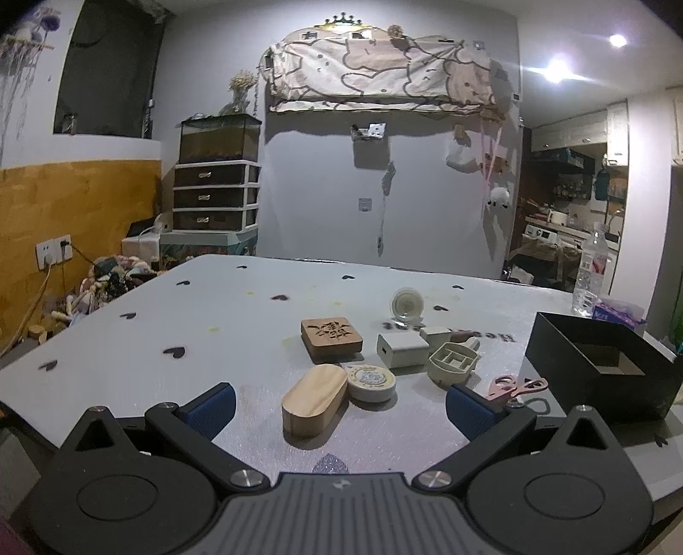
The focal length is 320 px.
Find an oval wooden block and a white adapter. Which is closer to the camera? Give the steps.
Oval wooden block: pixel (313, 399), depth ≈ 26.9 cm
White adapter: pixel (401, 350), depth ≈ 36.1 cm
Compare the depths: 26.9 < 36.1
Answer: oval wooden block
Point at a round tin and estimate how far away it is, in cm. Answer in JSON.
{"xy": [371, 381], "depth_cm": 30.9}
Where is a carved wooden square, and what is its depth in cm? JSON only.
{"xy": [331, 337], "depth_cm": 39.1}
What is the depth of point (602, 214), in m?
2.113
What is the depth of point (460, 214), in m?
1.266
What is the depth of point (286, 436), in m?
0.253
